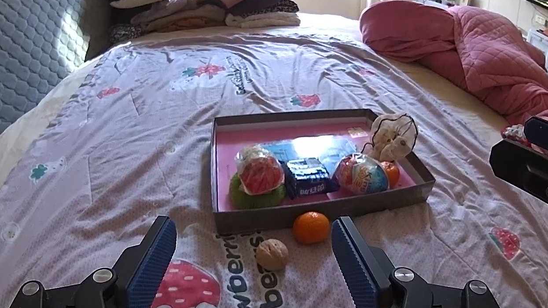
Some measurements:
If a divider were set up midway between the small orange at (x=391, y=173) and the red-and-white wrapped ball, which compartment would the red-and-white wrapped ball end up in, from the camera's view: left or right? Left
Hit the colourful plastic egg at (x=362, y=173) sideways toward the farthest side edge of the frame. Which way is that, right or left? Left
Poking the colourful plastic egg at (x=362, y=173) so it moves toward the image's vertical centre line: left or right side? Right
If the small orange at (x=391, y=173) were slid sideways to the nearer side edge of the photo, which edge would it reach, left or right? Right
